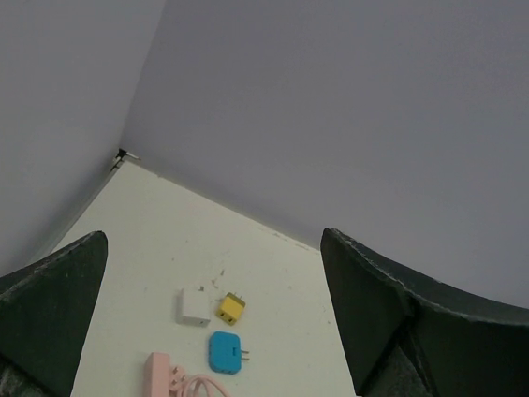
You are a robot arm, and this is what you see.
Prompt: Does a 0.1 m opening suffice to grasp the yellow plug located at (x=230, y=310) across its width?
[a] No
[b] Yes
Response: b

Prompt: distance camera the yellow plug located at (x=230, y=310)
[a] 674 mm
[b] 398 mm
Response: a

